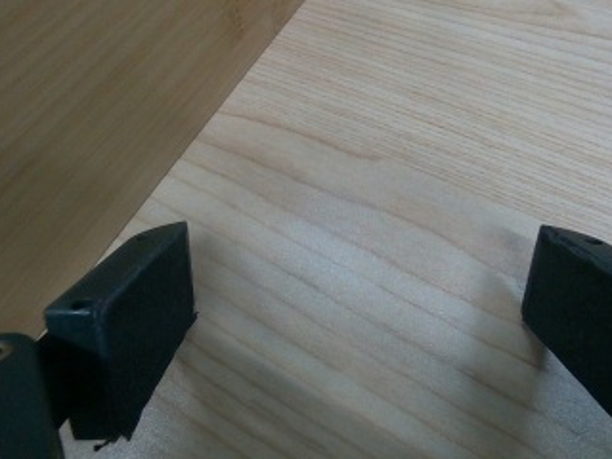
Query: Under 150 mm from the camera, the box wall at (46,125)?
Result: yes
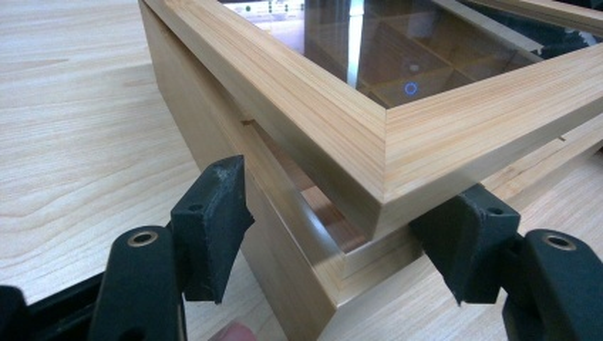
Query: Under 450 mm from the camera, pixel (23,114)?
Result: yes
